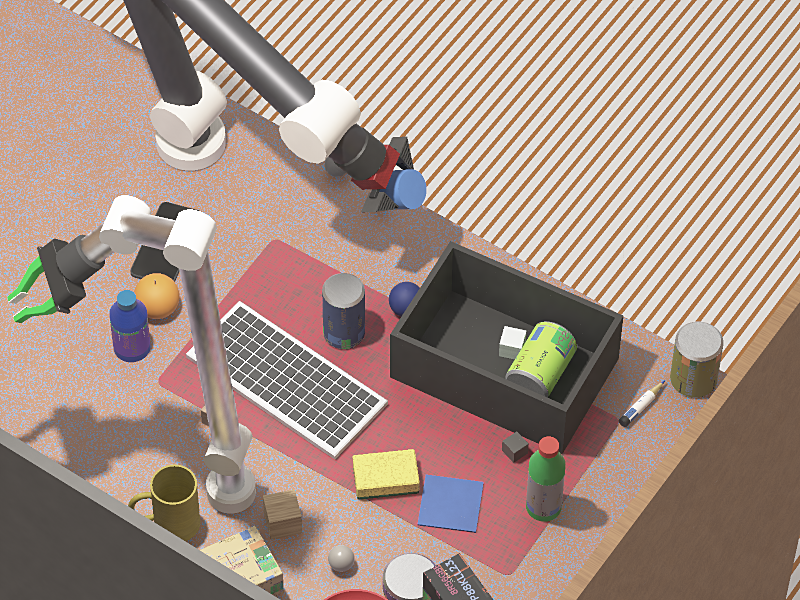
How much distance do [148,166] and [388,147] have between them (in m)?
0.50

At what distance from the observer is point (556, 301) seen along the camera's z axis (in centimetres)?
487.2

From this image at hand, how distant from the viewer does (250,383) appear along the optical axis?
4.88 metres

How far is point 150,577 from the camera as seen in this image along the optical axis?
4462 mm

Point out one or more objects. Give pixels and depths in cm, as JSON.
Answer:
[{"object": "marker", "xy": [640, 405], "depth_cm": 485.8}, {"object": "keyboard", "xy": [295, 382], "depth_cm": 488.1}]

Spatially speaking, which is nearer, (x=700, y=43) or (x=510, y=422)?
(x=510, y=422)

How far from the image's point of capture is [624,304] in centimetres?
586.9

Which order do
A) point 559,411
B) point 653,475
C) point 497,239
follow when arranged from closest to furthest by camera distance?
point 653,475
point 559,411
point 497,239

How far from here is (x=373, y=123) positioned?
6.11 m

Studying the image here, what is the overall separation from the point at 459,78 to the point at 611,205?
42.2 cm

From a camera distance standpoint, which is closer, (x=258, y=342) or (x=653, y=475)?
(x=653, y=475)

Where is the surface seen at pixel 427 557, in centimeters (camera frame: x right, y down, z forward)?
(4.1, 38.4, 468.4)

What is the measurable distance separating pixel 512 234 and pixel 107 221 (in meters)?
1.68

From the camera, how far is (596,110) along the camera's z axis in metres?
6.13

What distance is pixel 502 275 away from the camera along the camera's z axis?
4.89 m

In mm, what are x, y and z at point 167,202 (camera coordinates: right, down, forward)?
(-377, -158, 5087)

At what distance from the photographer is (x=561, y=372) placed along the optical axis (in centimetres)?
485.9

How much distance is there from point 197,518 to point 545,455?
0.54 m
